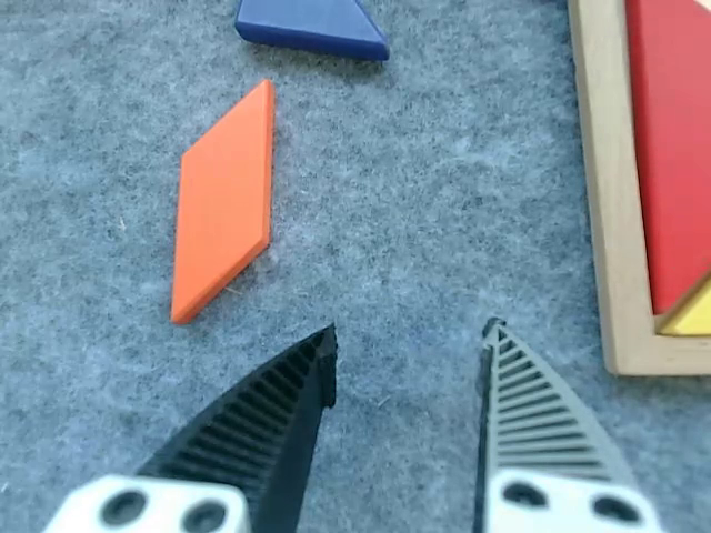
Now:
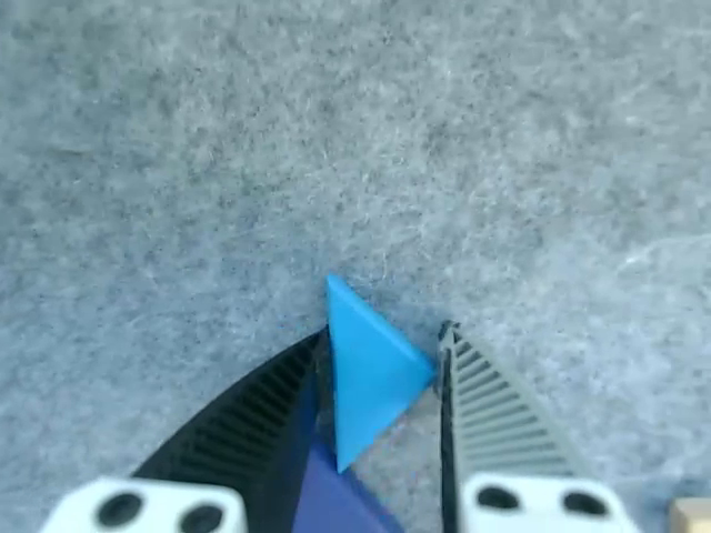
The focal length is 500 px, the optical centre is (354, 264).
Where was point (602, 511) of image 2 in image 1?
on the gripper
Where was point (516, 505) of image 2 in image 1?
on the gripper
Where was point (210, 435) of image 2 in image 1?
on the gripper
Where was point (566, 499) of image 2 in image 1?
on the gripper
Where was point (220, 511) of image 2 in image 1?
on the gripper
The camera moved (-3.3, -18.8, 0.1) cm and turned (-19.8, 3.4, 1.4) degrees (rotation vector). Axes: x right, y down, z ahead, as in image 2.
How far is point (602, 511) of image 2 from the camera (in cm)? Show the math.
Match in image 1: it moves with the camera, so can't triangulate
Depth ~ 7.2 cm
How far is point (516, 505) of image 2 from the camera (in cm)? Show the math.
Match in image 1: it moves with the camera, so can't triangulate
Depth ~ 7.3 cm
